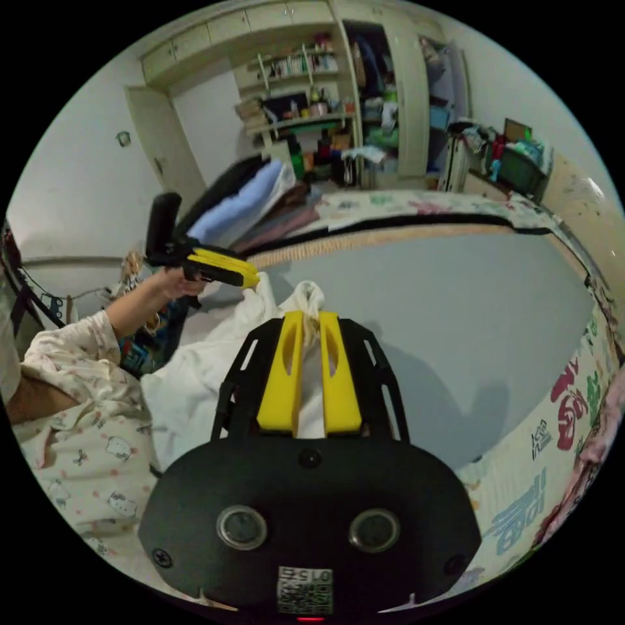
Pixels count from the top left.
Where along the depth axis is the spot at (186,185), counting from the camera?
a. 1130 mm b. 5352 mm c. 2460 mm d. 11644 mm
c
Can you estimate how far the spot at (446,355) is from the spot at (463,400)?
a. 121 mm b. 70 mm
a
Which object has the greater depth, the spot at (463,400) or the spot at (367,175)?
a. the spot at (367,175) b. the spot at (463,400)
a
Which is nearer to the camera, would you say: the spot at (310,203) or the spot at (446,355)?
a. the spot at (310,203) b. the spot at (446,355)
b
